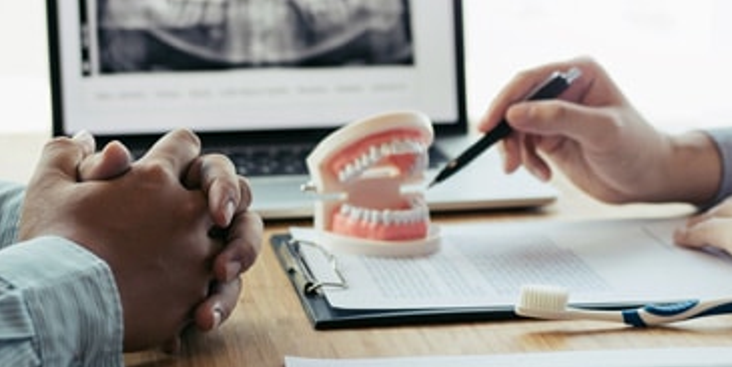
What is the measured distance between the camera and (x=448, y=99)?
1597 millimetres

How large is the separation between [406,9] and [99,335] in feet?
2.70

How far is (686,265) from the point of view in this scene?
44.1 inches

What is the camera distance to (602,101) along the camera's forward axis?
135 centimetres

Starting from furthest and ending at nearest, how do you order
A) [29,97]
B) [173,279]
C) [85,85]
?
[29,97] → [85,85] → [173,279]

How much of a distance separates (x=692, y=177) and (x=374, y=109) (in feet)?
1.30

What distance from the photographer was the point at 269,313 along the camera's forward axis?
101 cm

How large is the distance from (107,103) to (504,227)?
1.62 ft

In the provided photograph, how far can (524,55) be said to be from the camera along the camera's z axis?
3.55 metres

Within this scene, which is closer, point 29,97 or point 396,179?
point 396,179

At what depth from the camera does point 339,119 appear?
1572 millimetres

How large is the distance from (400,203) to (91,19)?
503 mm

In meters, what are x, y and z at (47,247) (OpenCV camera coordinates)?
(-0.19, 0.04, 0.86)

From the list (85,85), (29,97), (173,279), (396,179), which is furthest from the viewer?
(29,97)

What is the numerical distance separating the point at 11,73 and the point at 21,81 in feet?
0.19

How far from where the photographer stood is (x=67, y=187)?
3.15 ft

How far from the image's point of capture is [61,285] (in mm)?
830

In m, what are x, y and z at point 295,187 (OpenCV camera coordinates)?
(-0.07, 0.00, 1.38)

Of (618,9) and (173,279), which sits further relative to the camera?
(618,9)

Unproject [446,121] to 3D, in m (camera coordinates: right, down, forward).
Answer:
(0.09, -0.07, 1.60)

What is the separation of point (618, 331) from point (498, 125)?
0.38 meters

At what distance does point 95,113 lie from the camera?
153cm

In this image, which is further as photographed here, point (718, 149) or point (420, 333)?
point (718, 149)
